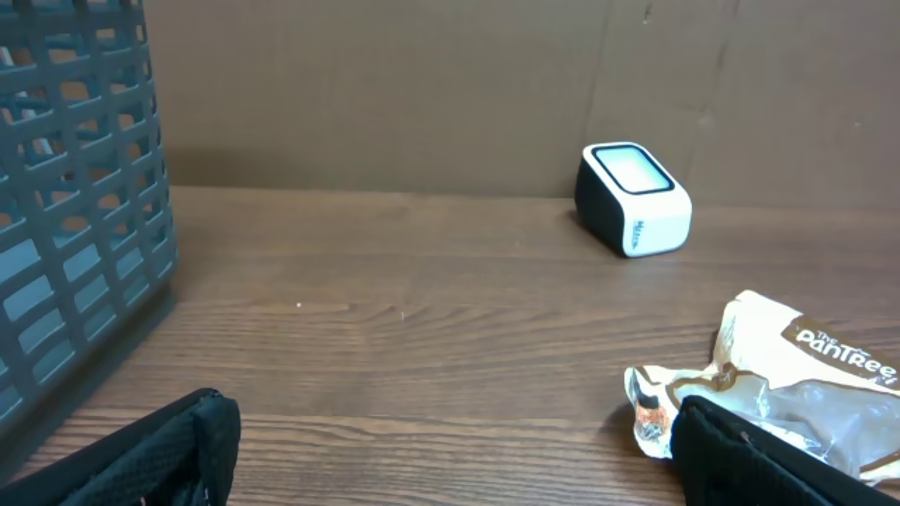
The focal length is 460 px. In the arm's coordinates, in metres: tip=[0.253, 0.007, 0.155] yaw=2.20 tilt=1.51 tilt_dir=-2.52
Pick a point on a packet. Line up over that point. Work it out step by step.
Packet: pixel (789, 377)
Going straight down, the gripper lands: below the picture
Gap right in the picture ~ 0.221 m
Gap up in the picture ~ 0.144 m
Picture right, in the arm's axes = (cos(yaw), sin(yaw)) = (cos(2.20), sin(2.20)) = (-0.589, 0.808)
Picture up, in the arm's axes = (-sin(yaw), cos(yaw)) = (-0.808, -0.589)
Move = gap right * picture right + gap up * picture up = 0.221 * (-0.589, 0.808) + 0.144 * (-0.808, -0.589) = (-0.247, 0.094) m
Target = tip + move = (0.253, 0.007) + (-0.247, 0.094) = (0.006, 0.101) m
Length of the move = sqrt((-0.247)**2 + 0.094**2) = 0.264 m
Lined up already (within 0.02 m)? 0.264 >= 0.02, so no
